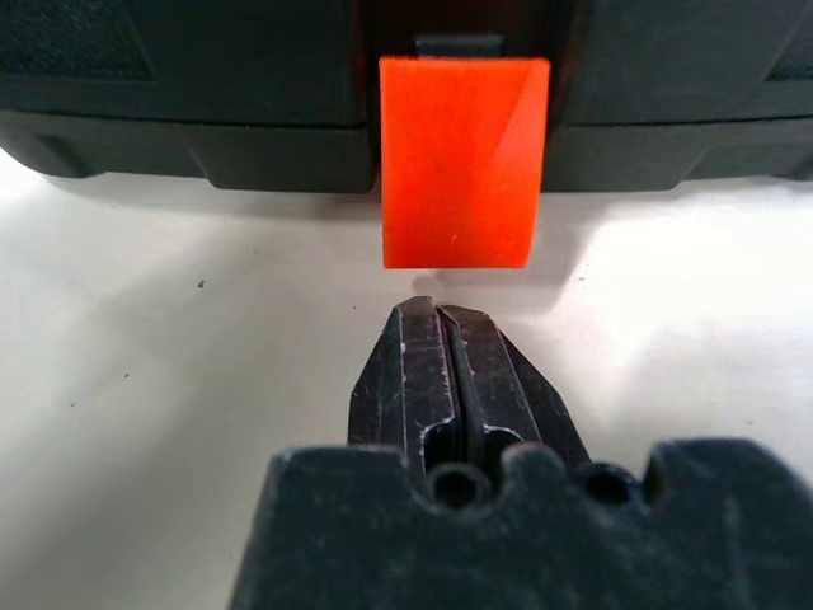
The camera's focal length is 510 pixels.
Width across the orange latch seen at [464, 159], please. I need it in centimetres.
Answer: 2.6 cm
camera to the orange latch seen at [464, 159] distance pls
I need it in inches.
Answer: It's roughly 3.2 in from the lens.
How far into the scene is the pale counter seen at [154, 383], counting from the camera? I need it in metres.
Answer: Estimated at 0.103 m.
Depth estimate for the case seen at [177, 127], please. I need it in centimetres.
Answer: It's about 9.7 cm away.
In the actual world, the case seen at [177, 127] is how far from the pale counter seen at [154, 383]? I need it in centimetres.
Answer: 5.1 cm or so.
